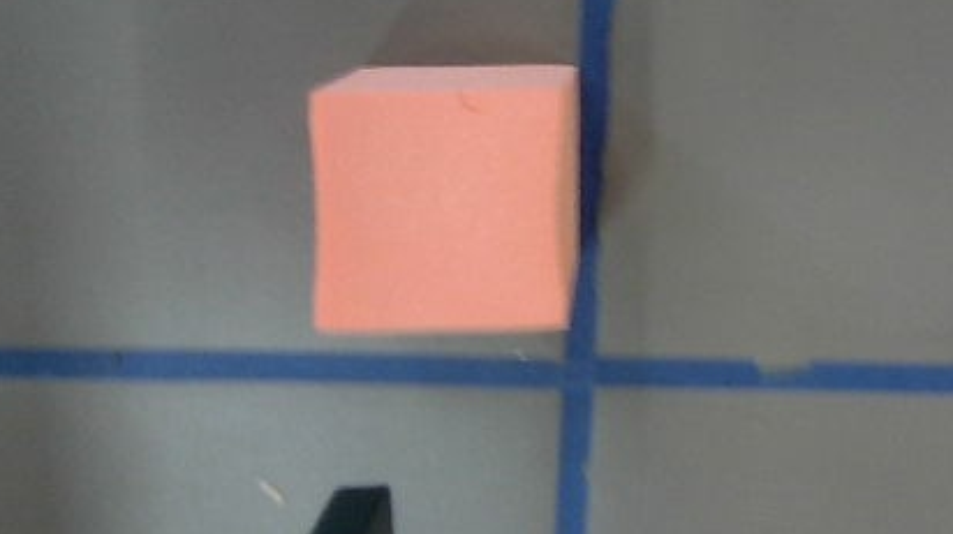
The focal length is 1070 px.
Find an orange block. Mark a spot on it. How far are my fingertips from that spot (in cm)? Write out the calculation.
Where the fingertips would meet: at (713, 505), depth ≈ 16.0 cm
Orange block: at (447, 162), depth ≈ 25.4 cm
Forward = object depth - fingertip depth = 25.4 - 16.0 = 9.4 cm
Right of the fingertips ≈ -5.6 cm
Down from the fingertips ≈ -4.7 cm
Total distance = √(forward² + right² + down²) = √(9.4² + (-5.6)² + (-4.7)²) = 11.9 cm
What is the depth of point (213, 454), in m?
0.324
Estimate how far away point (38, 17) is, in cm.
30.2
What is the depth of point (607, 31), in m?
0.308
